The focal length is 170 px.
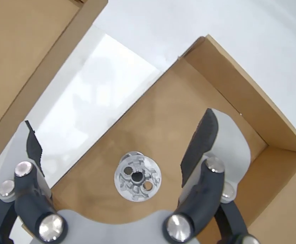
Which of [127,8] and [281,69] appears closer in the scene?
[127,8]

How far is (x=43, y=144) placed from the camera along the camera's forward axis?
247mm

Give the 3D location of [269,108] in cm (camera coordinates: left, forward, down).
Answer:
(-15.1, 23.2, -1.7)

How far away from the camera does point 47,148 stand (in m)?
0.248

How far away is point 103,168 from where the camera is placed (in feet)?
0.859

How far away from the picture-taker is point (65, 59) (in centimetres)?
23.2

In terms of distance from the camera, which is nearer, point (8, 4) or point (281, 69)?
point (8, 4)

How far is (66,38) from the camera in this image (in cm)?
19.7

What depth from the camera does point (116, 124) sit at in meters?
0.259

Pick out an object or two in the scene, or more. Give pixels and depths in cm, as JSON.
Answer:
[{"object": "cardboard box", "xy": [248, 108], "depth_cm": 26.0}]

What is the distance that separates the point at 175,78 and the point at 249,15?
0.631ft

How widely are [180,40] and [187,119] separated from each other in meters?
0.130

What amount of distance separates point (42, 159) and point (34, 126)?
0.170ft

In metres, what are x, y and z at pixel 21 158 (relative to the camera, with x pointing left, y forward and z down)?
(0.064, 0.081, 0.019)

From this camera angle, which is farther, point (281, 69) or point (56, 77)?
point (281, 69)

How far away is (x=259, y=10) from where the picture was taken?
30.9cm

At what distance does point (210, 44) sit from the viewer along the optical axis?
208mm
